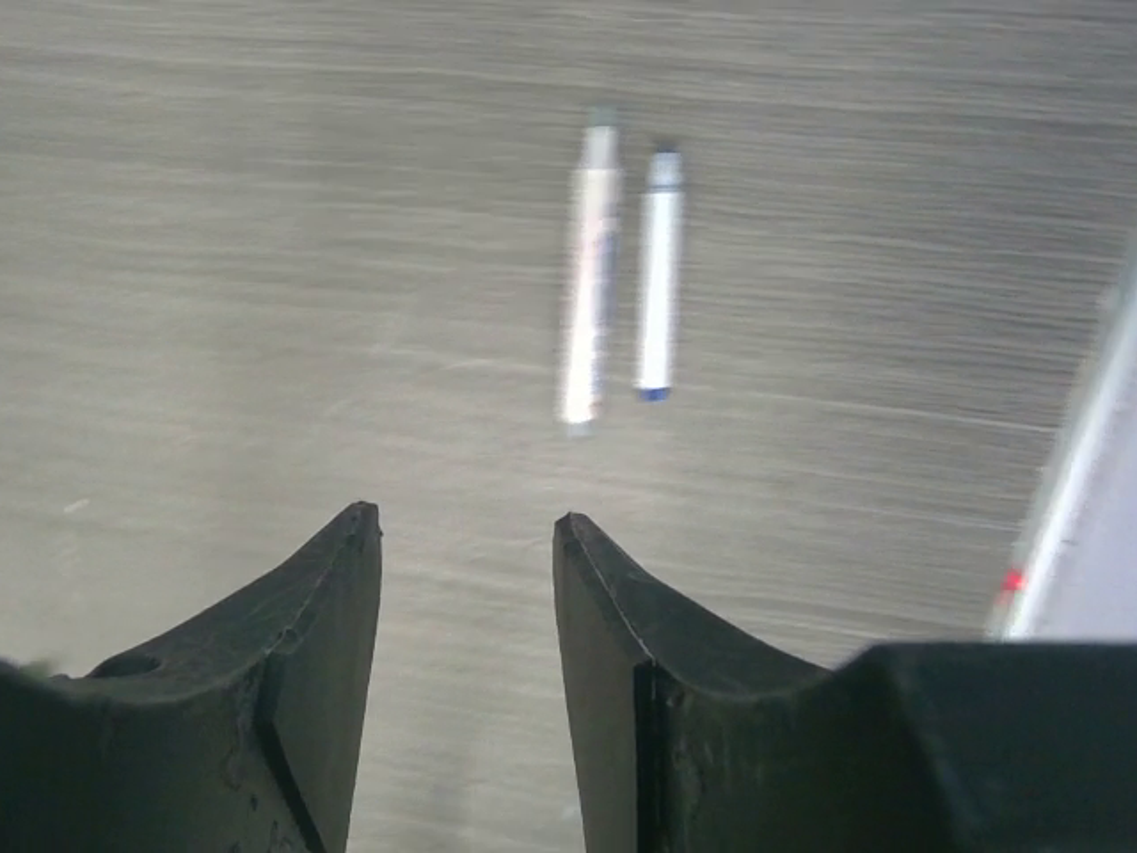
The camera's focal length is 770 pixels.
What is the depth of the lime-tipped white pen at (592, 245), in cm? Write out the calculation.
Real span ≈ 11.3 cm
Edges: (580, 435), (602, 108)
Span in the image = √((602 - 580)² + (435 - 108)²) = 328 px
Distance = focal length × real span / span in the image = 770 × 11.3 / 328 = 26.5 cm
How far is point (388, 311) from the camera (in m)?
0.285
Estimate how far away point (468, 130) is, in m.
0.262
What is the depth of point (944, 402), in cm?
26.7
